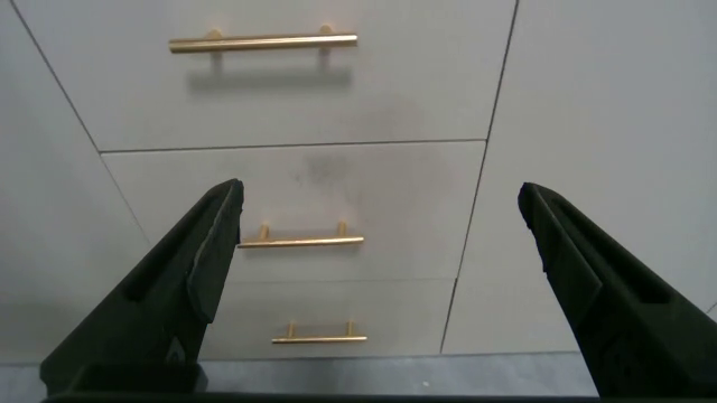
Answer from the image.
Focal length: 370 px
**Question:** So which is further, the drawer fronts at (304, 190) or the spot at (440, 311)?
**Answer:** the spot at (440, 311)

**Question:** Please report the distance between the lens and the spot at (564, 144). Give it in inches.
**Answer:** ~15 in

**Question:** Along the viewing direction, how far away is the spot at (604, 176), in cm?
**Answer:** ~42 cm

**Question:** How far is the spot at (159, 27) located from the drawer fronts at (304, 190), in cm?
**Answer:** ~20 cm

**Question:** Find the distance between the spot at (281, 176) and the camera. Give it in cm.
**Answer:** ~39 cm

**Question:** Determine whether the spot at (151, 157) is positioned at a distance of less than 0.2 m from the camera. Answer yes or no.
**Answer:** no

